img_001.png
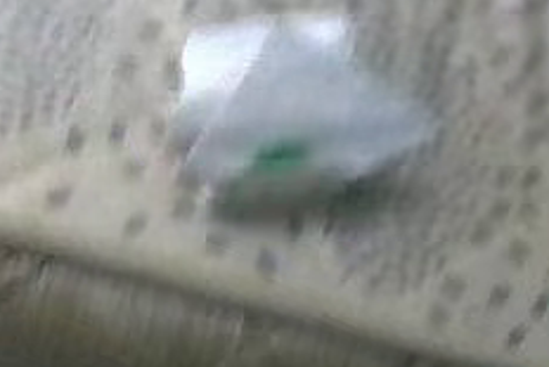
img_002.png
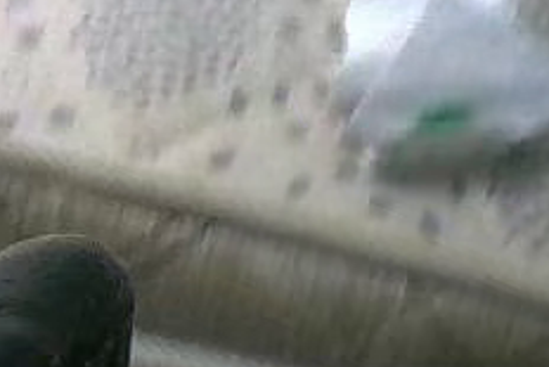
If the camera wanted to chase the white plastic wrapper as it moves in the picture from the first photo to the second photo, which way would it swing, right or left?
right
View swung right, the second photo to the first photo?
yes
